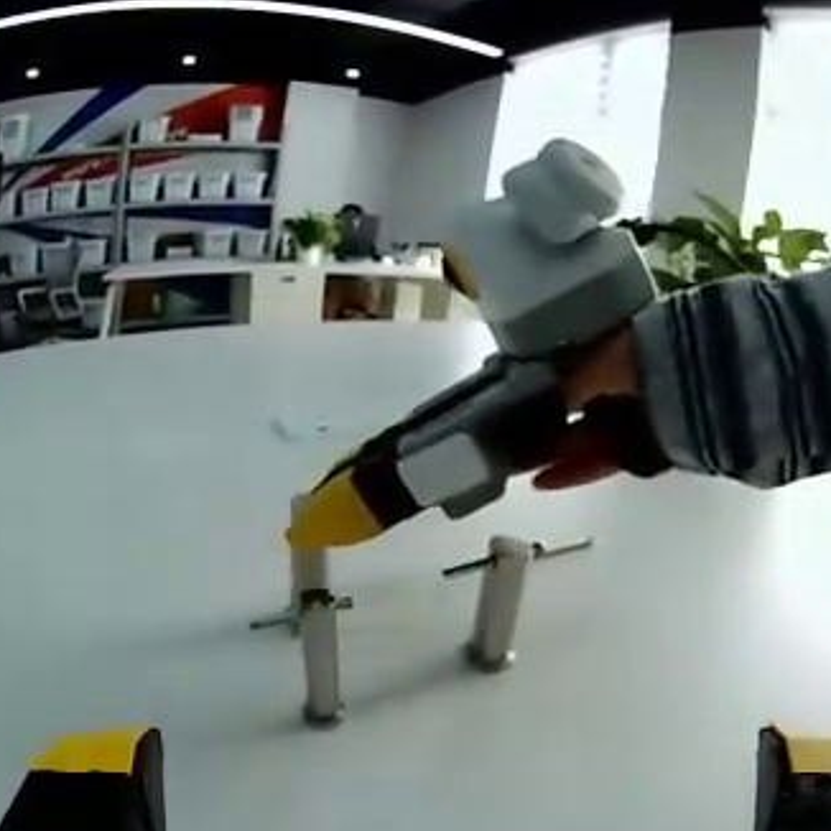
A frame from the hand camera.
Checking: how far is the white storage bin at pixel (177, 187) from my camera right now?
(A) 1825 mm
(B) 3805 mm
(B) 3805 mm
